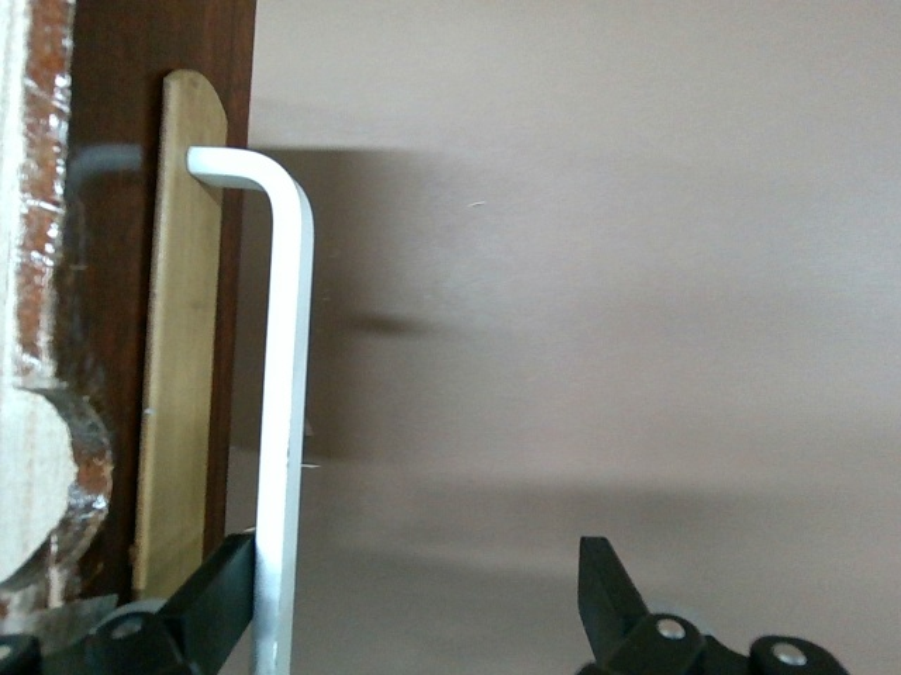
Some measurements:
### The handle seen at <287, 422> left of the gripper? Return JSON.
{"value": true}

